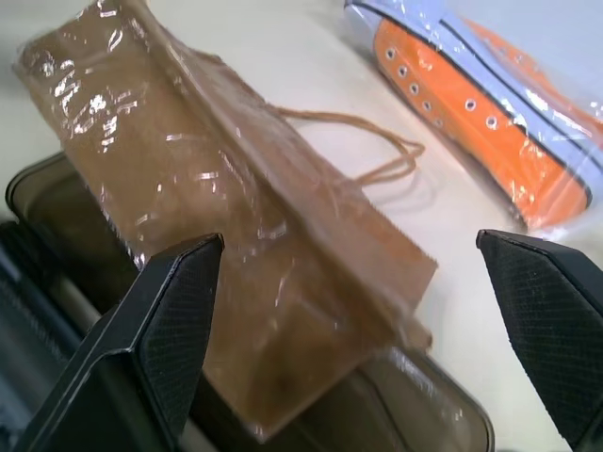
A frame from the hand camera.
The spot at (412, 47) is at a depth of 28.9 centimetres.
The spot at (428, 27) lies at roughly 28.2 centimetres from the camera.
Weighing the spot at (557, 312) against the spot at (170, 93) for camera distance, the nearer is the spot at (557, 312).
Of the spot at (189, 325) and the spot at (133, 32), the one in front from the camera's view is the spot at (189, 325).
